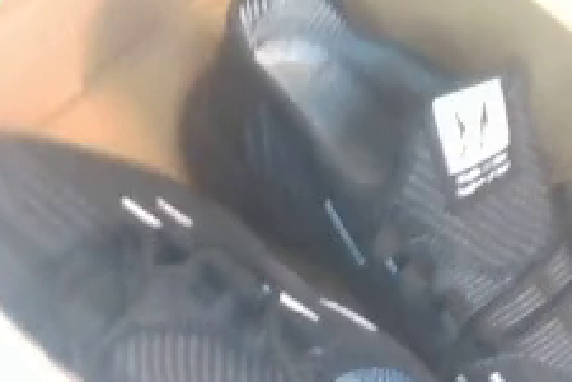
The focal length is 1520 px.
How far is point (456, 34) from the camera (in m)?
0.622
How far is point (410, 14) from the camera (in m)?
0.631
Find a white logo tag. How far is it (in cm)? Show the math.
Position in the image: (474, 131)
Opposite edges: (465, 91), (488, 182)
Size in pixels = sqrt((488 - 465)^2 + (182 - 91)^2) = 94 px
Actual size ≈ 3.5 cm
Depth = focal length * actual size / size in pixels = 1520 * 3.5 / 94 = 56.6 cm
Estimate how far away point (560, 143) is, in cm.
61.7
